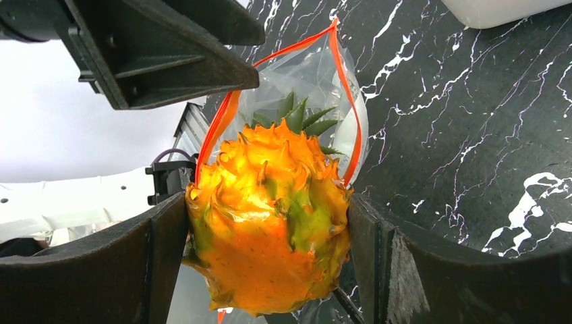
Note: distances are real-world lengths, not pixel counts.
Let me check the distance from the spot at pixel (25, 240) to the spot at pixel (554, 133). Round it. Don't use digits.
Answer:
fifty-nine centimetres
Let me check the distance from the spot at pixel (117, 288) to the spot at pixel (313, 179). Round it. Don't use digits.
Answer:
nine centimetres
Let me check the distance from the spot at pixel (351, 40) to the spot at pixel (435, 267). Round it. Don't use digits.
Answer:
thirty-seven centimetres
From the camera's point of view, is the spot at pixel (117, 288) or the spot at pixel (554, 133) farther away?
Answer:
the spot at pixel (554, 133)
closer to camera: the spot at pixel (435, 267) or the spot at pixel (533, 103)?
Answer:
the spot at pixel (435, 267)
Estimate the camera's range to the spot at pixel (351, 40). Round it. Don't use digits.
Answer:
thirty-nine centimetres
